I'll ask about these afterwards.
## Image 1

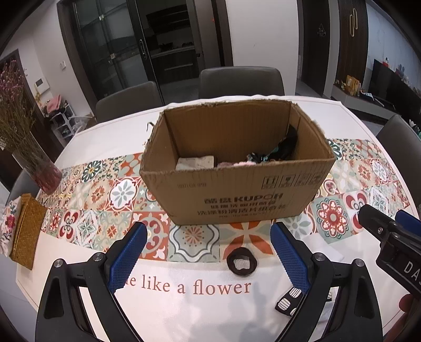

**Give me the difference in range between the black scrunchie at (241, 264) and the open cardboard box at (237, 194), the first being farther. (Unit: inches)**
Close to 1.4 inches.

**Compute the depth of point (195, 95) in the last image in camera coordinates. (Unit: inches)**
94.1 inches or so.

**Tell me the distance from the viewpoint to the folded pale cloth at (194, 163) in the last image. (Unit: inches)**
Looks like 12.5 inches.

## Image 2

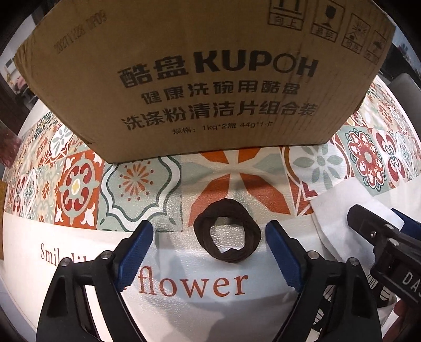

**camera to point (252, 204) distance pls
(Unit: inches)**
Estimated at 5.0 inches.

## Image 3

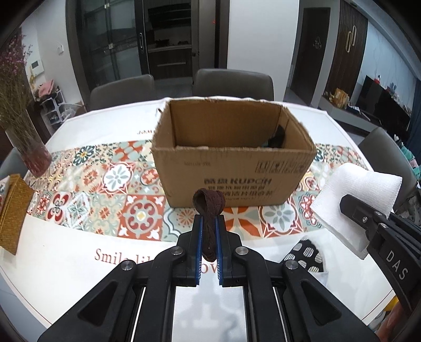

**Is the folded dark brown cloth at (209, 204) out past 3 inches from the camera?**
yep

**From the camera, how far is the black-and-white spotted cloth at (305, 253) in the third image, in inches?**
That's 8.8 inches.

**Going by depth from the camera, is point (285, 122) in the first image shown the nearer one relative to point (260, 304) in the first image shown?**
nope

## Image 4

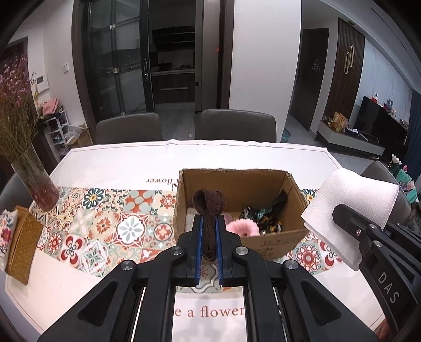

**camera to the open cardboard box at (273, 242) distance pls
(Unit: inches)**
Around 9.6 inches.

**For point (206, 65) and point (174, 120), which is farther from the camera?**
Point (174, 120) is further.

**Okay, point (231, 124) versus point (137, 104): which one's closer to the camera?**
Looks like point (231, 124).

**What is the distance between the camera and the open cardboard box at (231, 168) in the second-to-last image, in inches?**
8.5 inches.

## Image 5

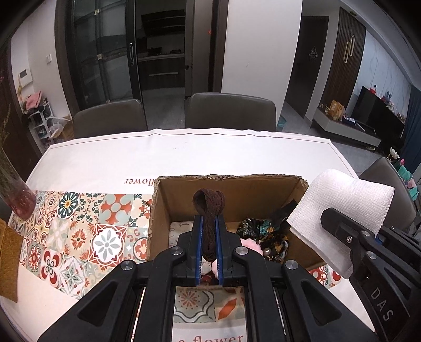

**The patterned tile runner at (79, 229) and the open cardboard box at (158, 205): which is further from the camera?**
It would be the patterned tile runner.

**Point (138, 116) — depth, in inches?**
Approximately 22.5 inches.

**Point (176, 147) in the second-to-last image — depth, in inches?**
26.4 inches or so.

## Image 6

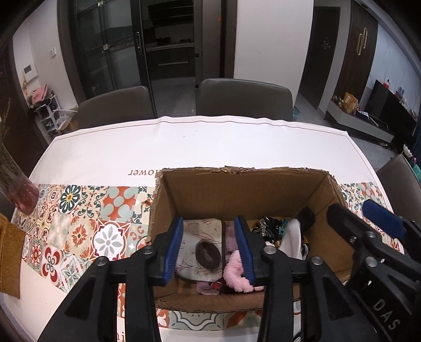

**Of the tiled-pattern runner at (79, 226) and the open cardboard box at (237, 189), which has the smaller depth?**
That's the open cardboard box.

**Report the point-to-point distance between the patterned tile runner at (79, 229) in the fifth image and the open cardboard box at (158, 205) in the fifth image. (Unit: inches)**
They're about 11.5 inches apart.

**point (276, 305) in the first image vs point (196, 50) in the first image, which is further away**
Point (196, 50) in the first image, it's more distant.

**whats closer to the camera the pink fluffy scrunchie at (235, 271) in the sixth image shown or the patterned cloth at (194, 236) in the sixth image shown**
The pink fluffy scrunchie.

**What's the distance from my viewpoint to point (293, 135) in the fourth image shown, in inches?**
95.8 inches.

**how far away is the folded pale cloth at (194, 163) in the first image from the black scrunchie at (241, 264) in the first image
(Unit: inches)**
It's about 8.1 inches.

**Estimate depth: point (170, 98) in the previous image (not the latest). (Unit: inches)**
Around 102.6 inches.

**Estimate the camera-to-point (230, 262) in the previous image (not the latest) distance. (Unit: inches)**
I'd say 2.9 inches.

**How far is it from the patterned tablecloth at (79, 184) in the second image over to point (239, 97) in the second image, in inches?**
Estimated: 7.7 inches.

